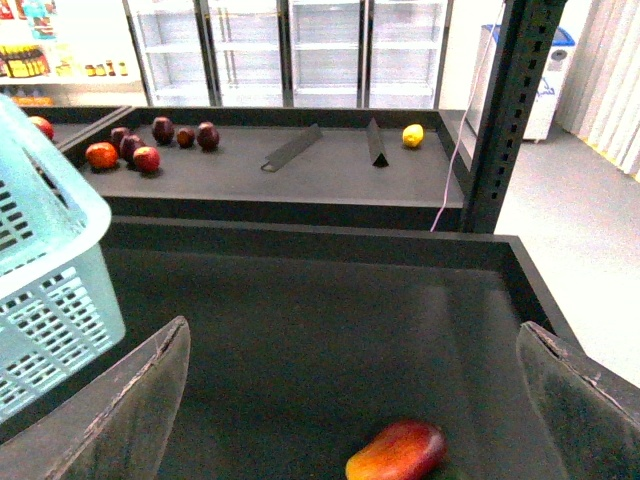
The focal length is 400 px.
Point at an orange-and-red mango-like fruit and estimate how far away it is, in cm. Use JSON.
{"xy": [397, 453], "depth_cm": 43.7}
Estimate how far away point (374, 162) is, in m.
1.220
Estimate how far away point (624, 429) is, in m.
0.069
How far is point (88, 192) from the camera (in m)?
0.352
